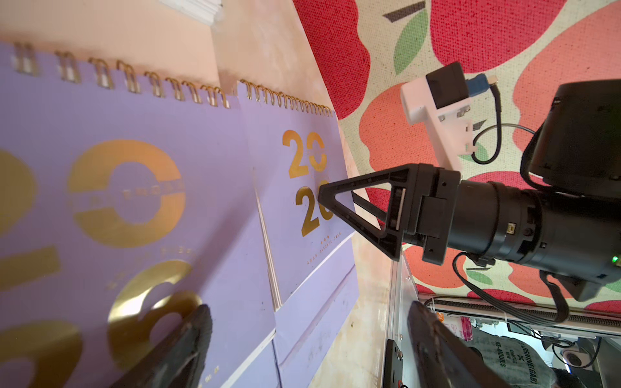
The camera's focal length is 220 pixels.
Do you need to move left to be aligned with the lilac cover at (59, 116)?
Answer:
Yes.
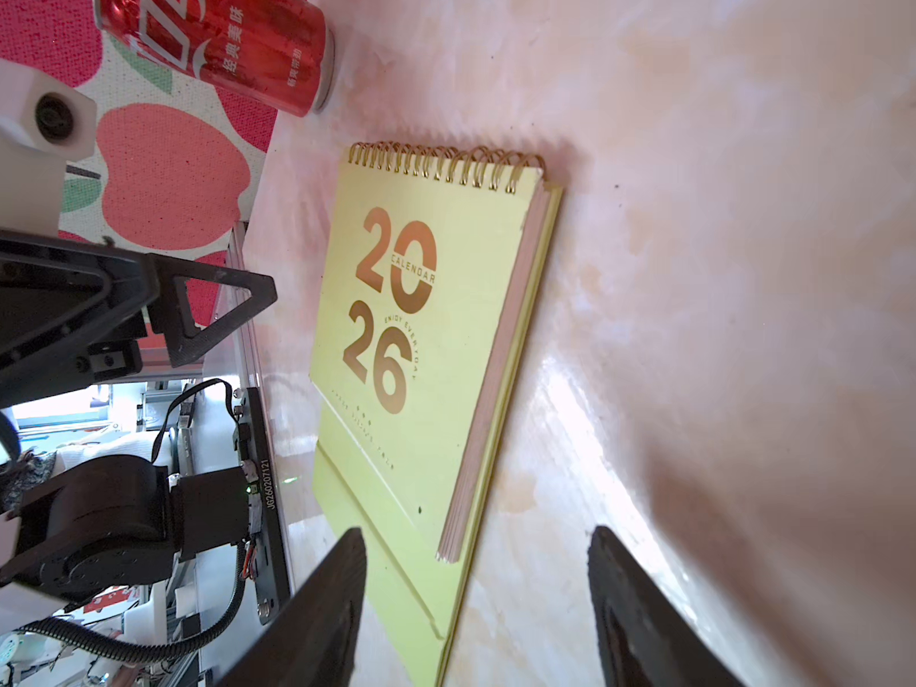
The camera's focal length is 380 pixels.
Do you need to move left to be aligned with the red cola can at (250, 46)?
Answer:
Yes.
